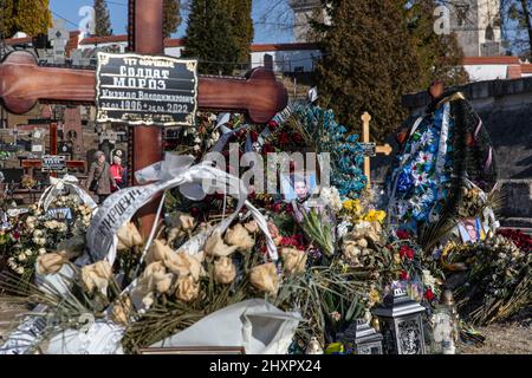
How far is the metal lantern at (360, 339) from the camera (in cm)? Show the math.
Edges: (336, 335), (382, 335)
Real size ≈ 23.8 cm
Size in the image = 382 - 336 = 46 px
Focal length ≈ 830 px
Depth = focal length * real size / size in the image = 830 * 23.8 / 46 = 429.4 cm
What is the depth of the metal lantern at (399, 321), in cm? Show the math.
Edges: (399, 288), (399, 354)
Real size ≈ 35.5 cm
Size in the image = 354 - 288 = 66 px
Depth = focal length * real size / size in the image = 830 * 35.5 / 66 = 446.4 cm
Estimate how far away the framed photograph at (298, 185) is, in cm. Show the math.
Edges: (280, 187), (317, 187)
Real size ≈ 27.3 cm
Size in the image = 317 - 280 = 37 px
Depth = focal length * real size / size in the image = 830 * 27.3 / 37 = 612.4 cm
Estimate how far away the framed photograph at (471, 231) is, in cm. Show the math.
Edges: (458, 230), (484, 230)
Real size ≈ 23.1 cm
Size in the image = 484 - 458 = 26 px
Depth = focal length * real size / size in the image = 830 * 23.1 / 26 = 737.4 cm
